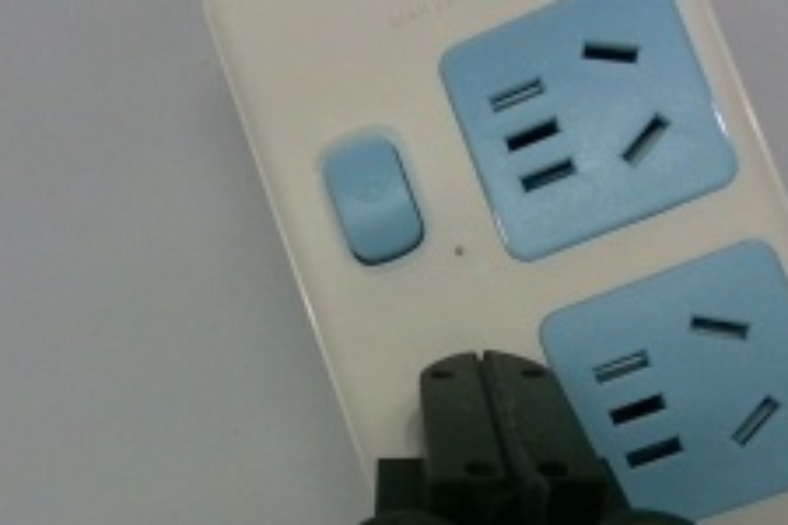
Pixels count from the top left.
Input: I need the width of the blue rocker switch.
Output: 11 millimeters.
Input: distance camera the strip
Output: 116 millimeters.
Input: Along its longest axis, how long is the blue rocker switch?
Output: 18 millimeters.
